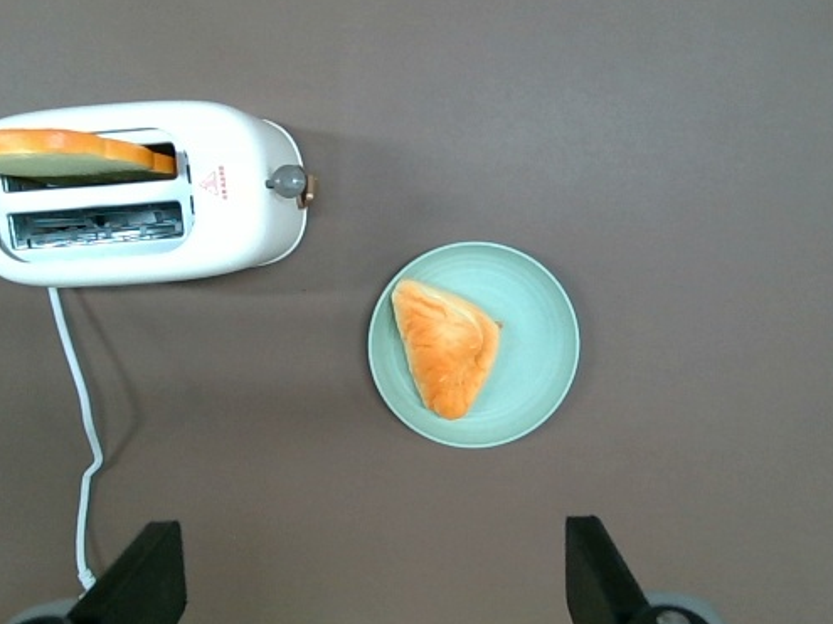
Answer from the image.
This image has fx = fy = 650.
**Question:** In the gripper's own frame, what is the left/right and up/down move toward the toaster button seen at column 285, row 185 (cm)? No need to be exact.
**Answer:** 9 cm to the left and 9 cm up

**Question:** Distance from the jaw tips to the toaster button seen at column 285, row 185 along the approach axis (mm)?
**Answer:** 337 mm

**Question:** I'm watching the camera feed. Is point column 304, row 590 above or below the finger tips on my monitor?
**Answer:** below

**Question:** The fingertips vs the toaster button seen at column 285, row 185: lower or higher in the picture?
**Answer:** lower

